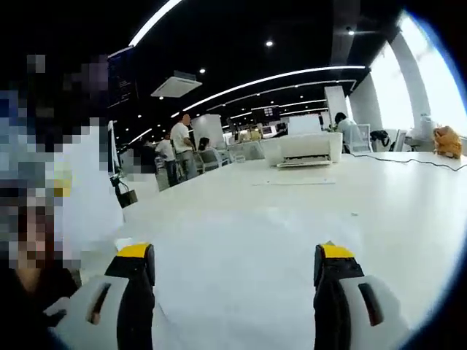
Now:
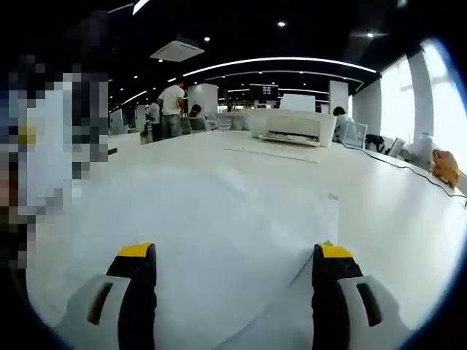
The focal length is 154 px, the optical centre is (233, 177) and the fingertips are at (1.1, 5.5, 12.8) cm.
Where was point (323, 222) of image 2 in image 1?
[348, 243]
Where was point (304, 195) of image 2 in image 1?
[329, 220]
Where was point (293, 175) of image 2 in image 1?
[319, 201]
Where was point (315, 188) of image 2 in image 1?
[338, 210]
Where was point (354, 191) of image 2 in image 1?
[369, 203]
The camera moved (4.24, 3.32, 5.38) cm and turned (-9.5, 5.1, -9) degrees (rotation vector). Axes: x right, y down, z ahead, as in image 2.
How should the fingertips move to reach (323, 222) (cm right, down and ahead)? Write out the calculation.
Same point in image 1: (348, 243)
Lens distortion: too large to triangulate
Depth ≈ 14.0 cm
Right of the camera ≈ 9.6 cm
Down from the camera ≈ 4.9 cm
Offset = (right, down, depth) − fingertips = (9.6, 4.9, 14.0) − (1.1, 5.5, 12.8) = (8.5, -0.6, 1.2) cm
If I closed now, would that point be between the fingertips? no
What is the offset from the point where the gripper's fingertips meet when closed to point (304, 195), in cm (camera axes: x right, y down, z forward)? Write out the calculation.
Same point in image 1: (329, 220)
Lens distortion: too large to triangulate
Depth ≈ 19.8 cm
Right of the camera ≈ 9.9 cm
Down from the camera ≈ 2.5 cm
Offset = (right, down, depth) − fingertips = (9.9, 2.5, 19.8) − (1.1, 5.5, 12.8) = (8.8, -3.0, 7.0) cm
If I closed now, would that point be between the fingertips? no
